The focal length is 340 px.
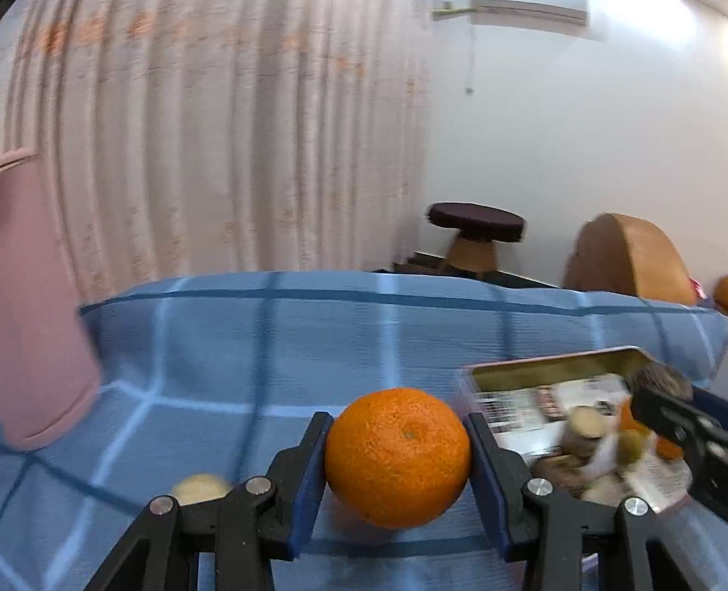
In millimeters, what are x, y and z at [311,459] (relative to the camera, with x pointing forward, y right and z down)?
(87, -16, 46)

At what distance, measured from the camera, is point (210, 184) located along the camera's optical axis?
3.272 ft

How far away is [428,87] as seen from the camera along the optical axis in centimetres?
209.2

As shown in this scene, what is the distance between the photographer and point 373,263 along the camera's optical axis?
2.176 meters

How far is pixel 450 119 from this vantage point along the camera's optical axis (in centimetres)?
218.9

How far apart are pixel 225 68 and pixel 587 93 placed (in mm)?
2180

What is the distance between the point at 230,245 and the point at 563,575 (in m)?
1.227

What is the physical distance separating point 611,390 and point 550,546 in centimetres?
28.3

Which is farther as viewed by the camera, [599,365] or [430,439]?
[599,365]

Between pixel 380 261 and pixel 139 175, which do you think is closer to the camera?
pixel 139 175

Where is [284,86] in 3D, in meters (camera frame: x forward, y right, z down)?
(1.057, -0.307, -0.776)

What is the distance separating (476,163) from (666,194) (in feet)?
4.714

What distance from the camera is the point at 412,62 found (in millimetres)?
1837

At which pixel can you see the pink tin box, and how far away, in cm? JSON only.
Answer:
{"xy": [552, 379], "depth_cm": 24.4}

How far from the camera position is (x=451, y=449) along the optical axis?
90mm

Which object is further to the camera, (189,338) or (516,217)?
(516,217)

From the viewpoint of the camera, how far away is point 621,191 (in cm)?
176.8

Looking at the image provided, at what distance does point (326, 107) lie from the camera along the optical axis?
1.347 metres

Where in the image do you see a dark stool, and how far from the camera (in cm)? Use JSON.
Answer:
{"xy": [475, 225], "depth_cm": 186.0}
